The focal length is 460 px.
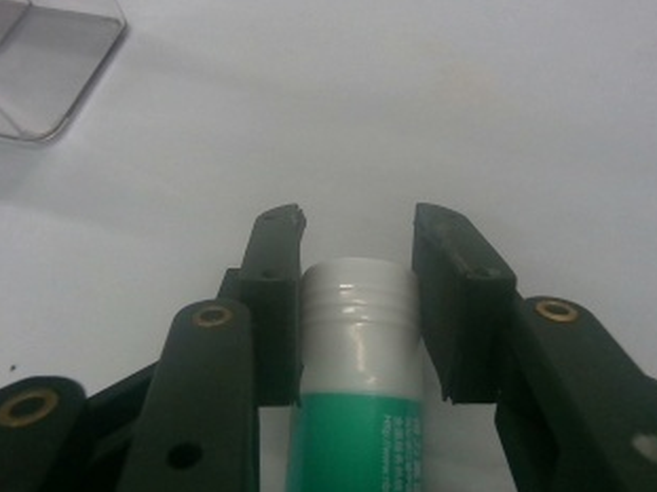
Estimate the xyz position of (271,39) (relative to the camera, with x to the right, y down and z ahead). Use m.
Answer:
(-0.020, -0.072, 0.159)

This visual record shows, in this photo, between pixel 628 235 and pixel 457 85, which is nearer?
pixel 628 235

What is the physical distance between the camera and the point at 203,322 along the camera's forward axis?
7.1cm

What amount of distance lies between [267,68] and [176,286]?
80mm

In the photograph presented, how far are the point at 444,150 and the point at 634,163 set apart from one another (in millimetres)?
54

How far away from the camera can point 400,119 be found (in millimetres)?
141

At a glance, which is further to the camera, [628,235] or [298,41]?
[298,41]

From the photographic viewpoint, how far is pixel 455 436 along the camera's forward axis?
0.10m

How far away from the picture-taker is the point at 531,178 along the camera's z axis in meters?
0.13

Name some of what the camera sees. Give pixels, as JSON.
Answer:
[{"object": "glue stick", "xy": [358, 353]}]

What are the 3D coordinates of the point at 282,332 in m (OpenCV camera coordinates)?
(-0.008, 0.015, 0.078)

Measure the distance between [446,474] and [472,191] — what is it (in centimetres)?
7.3

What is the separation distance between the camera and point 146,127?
14.4cm

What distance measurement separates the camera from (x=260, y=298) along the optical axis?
0.08m

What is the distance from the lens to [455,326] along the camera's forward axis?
0.08 metres

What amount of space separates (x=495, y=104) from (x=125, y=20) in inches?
5.25

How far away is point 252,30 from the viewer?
16.2 centimetres

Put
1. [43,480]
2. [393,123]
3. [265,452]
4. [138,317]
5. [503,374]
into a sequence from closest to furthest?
[43,480] → [503,374] → [265,452] → [138,317] → [393,123]
